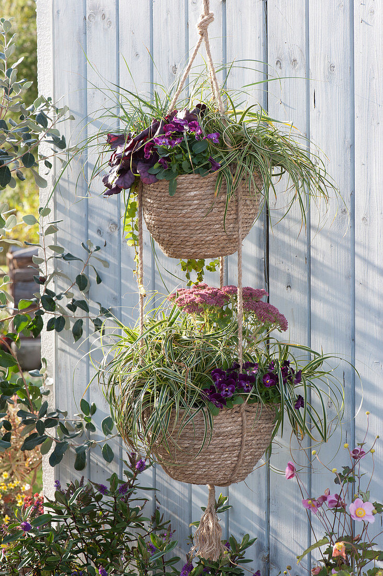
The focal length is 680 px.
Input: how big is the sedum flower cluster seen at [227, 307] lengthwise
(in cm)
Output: 26 centimetres
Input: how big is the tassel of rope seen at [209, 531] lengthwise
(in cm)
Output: 16 centimetres
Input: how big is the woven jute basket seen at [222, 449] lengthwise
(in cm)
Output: 25 centimetres
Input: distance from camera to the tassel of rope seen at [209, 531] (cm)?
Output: 152 centimetres
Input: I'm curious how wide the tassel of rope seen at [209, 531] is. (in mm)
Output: 59 millimetres
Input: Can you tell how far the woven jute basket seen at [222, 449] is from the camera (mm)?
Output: 1417 millimetres
